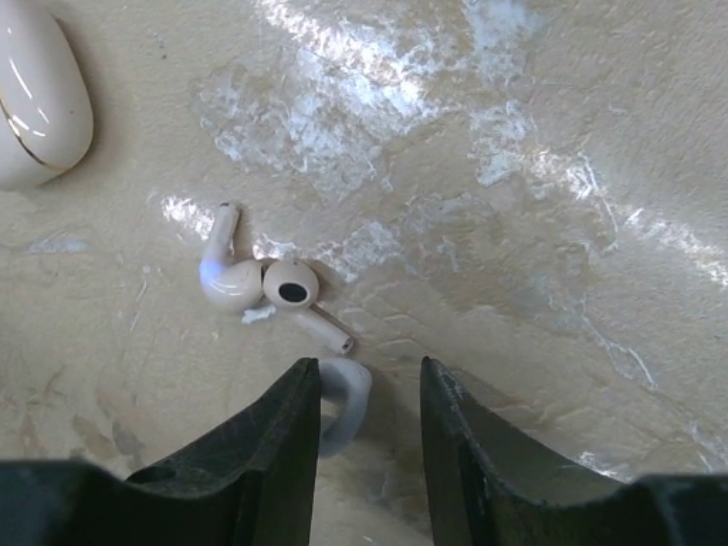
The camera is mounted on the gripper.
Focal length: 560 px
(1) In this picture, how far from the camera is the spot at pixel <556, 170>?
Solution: It's 144 mm away.
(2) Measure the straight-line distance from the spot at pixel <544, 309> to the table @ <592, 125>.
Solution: About 48 mm apart.
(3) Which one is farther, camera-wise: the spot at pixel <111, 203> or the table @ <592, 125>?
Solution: The spot at pixel <111, 203> is further away.
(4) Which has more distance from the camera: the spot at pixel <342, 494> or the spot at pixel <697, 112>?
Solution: Probably the spot at pixel <342, 494>.
